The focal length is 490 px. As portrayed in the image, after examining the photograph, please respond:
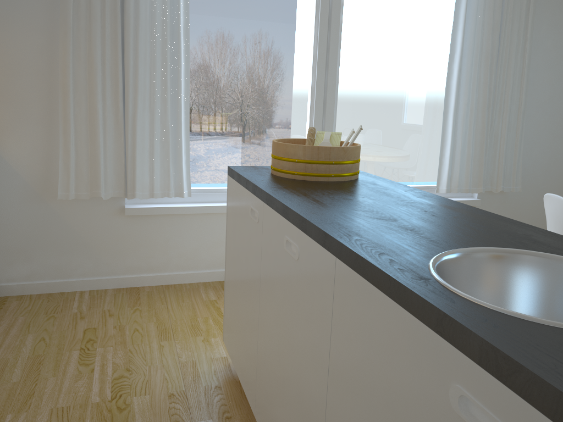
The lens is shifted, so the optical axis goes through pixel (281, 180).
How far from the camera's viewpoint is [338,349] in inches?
42.9

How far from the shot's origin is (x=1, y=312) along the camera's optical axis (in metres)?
2.75

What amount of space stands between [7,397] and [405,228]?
1804 mm

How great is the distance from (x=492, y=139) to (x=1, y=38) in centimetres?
345

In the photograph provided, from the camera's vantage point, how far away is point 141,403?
200 centimetres

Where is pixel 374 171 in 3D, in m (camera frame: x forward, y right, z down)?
(3.73, 0.71, -0.07)

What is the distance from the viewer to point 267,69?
3.34 metres

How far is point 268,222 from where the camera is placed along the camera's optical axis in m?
1.61

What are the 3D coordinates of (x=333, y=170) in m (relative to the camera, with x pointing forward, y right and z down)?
(1.91, 0.20, -0.04)

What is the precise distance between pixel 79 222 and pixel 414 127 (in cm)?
250

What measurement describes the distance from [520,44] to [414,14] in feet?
2.91

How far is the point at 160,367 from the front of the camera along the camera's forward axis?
7.44 feet

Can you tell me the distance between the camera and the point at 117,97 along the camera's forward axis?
2903 millimetres

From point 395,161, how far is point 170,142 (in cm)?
174

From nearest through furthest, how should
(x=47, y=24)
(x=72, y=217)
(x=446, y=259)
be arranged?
1. (x=446, y=259)
2. (x=47, y=24)
3. (x=72, y=217)

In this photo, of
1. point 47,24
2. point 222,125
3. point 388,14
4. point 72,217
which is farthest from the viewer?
point 388,14

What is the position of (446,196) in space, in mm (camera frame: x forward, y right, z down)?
(3935, 1331, 135)

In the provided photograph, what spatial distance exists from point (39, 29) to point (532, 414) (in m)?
3.01

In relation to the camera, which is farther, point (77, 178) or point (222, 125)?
point (222, 125)

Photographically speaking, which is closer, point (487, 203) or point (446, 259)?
point (446, 259)

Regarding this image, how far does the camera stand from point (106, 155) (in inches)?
115

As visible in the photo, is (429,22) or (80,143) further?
(429,22)

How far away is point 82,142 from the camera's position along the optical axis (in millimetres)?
2895
